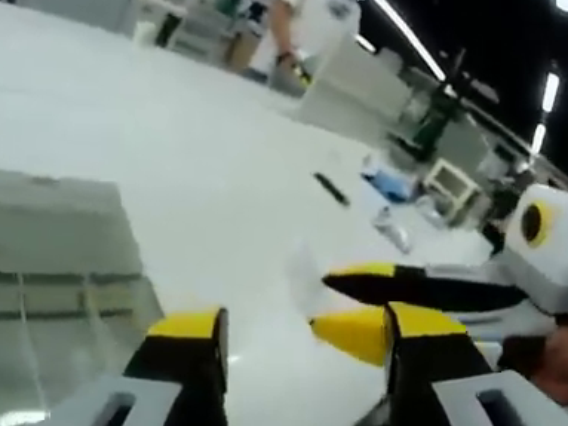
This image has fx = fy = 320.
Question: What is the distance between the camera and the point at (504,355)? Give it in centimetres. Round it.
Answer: 13cm

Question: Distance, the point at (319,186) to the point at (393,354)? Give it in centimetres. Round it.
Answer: 65cm

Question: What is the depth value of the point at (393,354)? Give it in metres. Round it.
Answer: 0.09m

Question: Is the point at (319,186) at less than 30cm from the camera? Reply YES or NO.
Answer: NO

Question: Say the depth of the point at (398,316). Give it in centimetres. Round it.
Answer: 10cm

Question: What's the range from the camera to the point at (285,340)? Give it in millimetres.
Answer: 317mm

